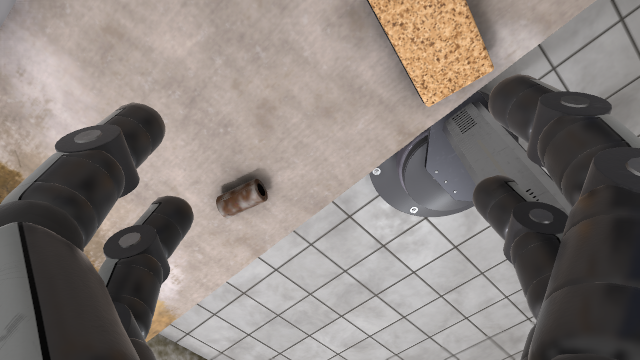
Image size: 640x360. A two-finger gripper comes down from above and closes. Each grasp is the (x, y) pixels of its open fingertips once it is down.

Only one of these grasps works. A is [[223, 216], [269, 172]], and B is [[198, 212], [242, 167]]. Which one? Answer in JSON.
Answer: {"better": "A", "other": "slips"}

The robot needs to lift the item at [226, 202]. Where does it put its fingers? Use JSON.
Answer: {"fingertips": [[230, 177], [253, 208]]}

